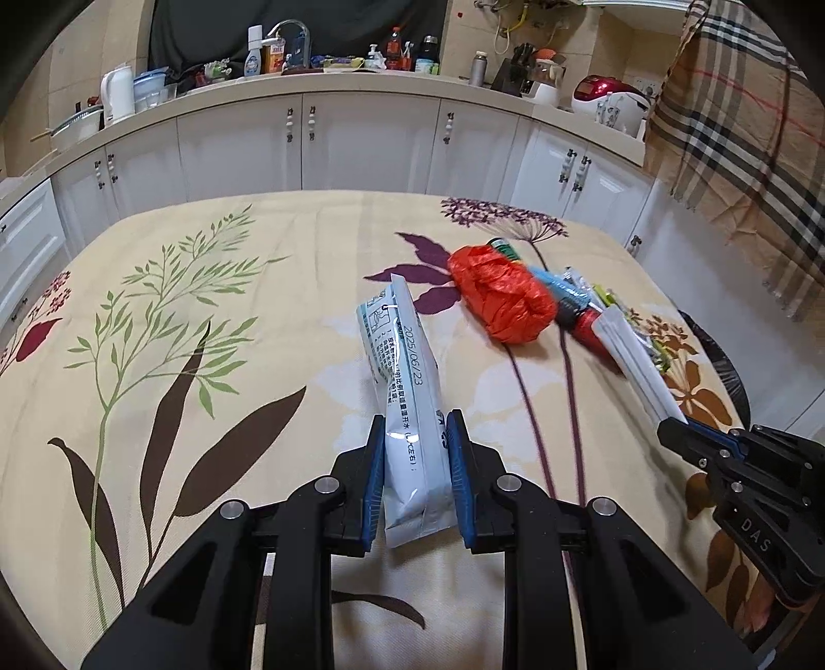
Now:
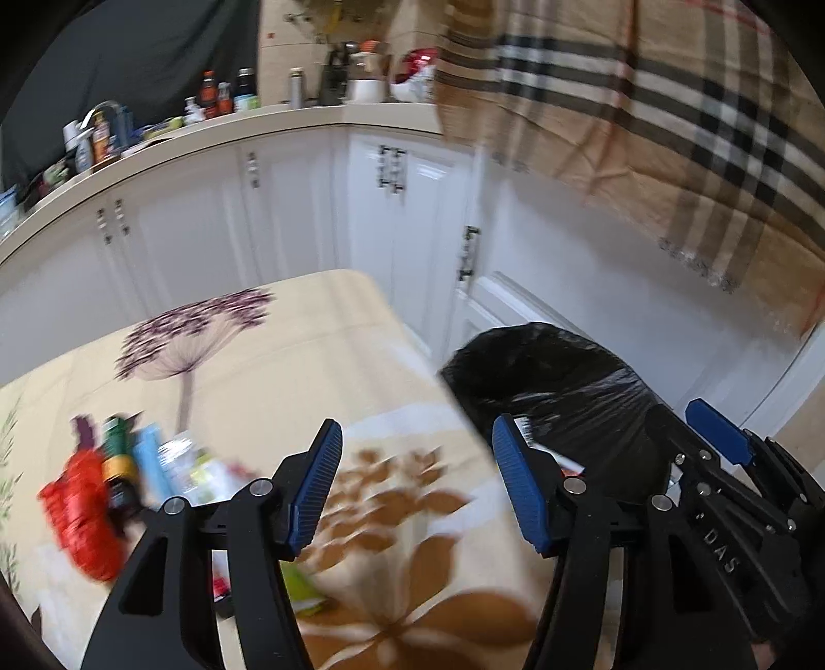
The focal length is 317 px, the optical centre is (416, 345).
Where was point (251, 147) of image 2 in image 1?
[452, 108]
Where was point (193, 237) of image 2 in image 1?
[375, 165]
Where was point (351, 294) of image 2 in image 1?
[612, 244]
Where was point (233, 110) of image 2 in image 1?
[414, 69]
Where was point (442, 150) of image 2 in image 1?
[623, 171]
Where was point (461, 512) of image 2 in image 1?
[696, 356]
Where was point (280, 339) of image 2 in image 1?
[587, 250]
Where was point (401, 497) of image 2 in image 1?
[676, 339]
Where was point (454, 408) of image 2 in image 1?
[681, 316]
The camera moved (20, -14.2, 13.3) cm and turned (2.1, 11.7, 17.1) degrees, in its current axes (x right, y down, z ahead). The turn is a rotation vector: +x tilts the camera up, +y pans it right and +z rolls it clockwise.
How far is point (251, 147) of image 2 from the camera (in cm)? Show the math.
In image 1: (452, 108)
Lens distortion: too large to triangulate
Estimated depth ≈ 69.6 cm
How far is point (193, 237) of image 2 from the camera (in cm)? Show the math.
In image 1: (375, 165)
Lens distortion: too large to triangulate
Estimated depth ≈ 75.6 cm
